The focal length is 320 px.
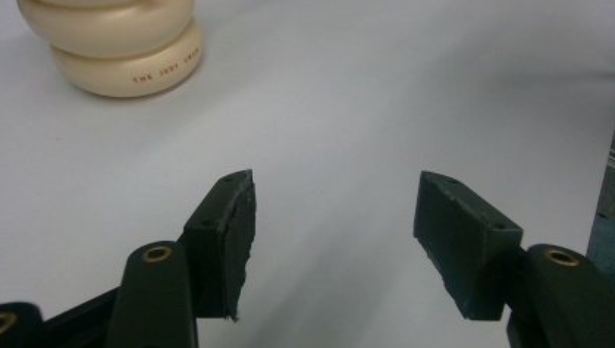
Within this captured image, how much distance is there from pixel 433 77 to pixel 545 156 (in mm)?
107

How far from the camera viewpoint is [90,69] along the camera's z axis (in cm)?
20.7

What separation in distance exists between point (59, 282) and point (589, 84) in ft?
1.40

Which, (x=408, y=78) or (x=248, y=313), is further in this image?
(x=408, y=78)

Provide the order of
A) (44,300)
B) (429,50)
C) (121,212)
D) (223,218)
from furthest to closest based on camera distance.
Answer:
1. (429,50)
2. (121,212)
3. (44,300)
4. (223,218)

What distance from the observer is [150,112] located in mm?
229

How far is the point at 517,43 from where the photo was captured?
31.8cm

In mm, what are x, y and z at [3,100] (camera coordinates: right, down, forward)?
(-215, -52, 225)

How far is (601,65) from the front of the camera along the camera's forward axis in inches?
12.00

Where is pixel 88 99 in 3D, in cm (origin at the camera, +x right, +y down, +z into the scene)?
(-15.9, -5.4, 23.1)

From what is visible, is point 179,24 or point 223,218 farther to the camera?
point 179,24

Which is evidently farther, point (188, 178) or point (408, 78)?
point (408, 78)

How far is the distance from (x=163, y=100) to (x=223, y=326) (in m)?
0.17

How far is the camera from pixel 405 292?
17.1 cm

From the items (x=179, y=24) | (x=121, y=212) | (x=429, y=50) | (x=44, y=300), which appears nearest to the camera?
(x=44, y=300)

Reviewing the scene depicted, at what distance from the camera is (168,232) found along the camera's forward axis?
180mm

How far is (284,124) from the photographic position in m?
0.23

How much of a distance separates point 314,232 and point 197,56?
0.16 metres

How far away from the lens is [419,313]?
6.50 inches

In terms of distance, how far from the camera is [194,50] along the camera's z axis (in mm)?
234

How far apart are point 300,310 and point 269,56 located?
0.683 feet

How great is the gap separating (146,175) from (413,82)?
0.718 feet

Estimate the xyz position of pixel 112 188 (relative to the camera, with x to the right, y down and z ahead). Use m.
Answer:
(-0.118, 0.009, 0.192)
